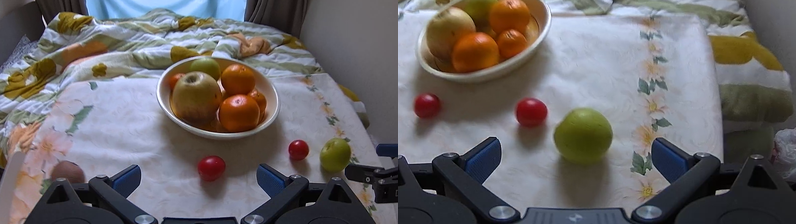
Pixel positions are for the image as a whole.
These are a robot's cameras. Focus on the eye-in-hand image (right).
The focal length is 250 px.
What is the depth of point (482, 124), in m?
0.254
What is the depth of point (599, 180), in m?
0.215
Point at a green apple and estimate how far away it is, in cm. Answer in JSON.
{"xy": [583, 135], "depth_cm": 19.8}
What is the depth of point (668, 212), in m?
0.057
